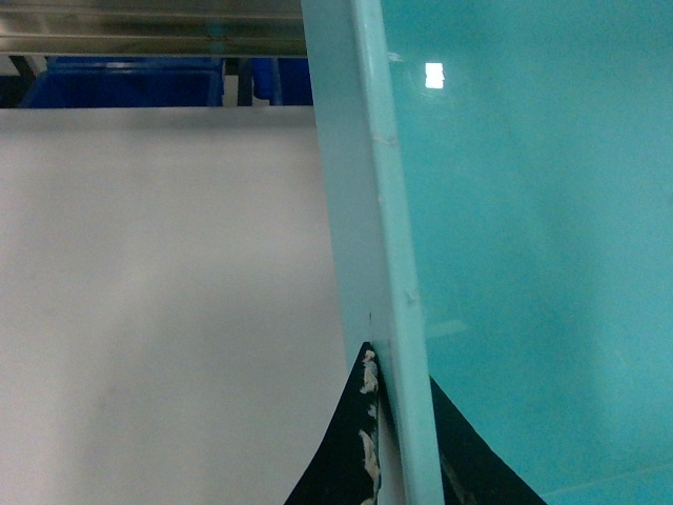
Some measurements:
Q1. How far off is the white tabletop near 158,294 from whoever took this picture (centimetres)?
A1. About 31.3 cm

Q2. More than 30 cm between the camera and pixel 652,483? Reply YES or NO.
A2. NO

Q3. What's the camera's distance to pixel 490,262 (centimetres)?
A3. About 16.9 cm

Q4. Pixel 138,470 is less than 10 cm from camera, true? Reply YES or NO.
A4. NO

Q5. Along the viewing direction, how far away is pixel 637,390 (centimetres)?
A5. About 17.6 cm

